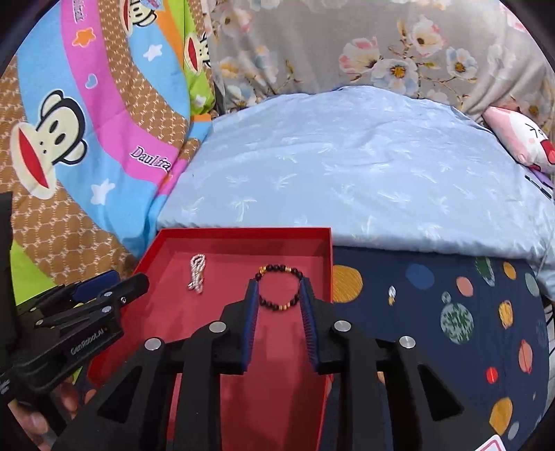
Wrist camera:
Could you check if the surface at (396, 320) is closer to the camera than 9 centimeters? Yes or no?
no
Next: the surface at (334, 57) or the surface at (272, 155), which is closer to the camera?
the surface at (272, 155)
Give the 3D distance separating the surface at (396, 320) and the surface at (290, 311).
11.6 centimeters
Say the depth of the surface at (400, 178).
31.6 centimeters
